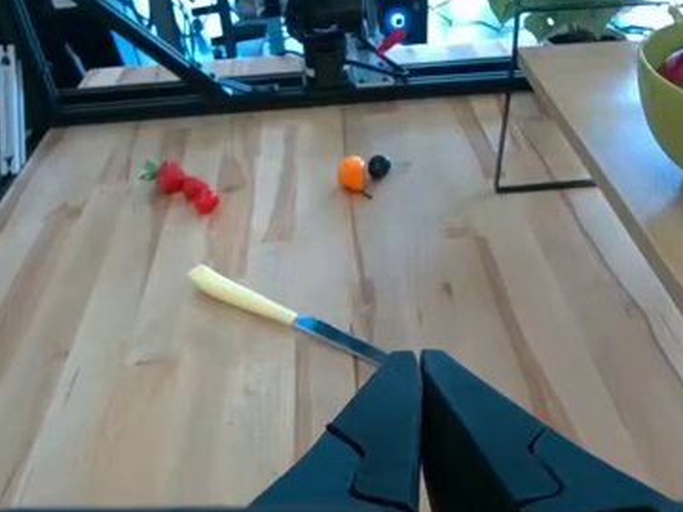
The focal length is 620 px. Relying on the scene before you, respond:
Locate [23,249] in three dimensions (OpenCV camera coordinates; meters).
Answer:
(-0.301, -0.006, 0.597)

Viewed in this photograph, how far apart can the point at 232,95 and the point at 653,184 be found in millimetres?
562

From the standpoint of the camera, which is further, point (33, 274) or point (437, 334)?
point (33, 274)

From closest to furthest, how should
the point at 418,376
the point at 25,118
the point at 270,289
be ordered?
the point at 418,376 < the point at 270,289 < the point at 25,118

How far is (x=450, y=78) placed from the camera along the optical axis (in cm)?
80.9

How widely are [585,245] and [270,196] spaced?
12.27 inches

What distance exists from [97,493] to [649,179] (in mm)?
391

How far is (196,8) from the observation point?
194.1 centimetres

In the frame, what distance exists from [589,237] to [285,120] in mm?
400

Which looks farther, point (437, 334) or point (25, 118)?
point (25, 118)

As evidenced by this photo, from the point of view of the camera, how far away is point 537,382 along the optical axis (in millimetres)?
430

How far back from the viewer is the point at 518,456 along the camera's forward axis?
6.7 centimetres

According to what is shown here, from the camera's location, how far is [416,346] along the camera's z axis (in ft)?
1.528

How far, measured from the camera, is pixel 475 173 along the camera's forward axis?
2.132ft

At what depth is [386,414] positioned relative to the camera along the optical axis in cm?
7.8

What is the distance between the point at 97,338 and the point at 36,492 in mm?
134

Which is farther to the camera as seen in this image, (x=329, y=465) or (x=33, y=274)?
(x=33, y=274)

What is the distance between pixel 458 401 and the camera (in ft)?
0.273

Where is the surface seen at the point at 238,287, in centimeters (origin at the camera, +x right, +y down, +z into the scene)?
(-8.5, 2.6, 51.5)

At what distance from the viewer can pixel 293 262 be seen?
555 mm

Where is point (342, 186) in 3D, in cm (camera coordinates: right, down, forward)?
(0.2, -7.2, 64.6)

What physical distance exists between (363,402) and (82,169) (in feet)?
2.302

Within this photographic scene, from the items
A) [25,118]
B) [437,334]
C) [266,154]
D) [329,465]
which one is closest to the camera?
[329,465]
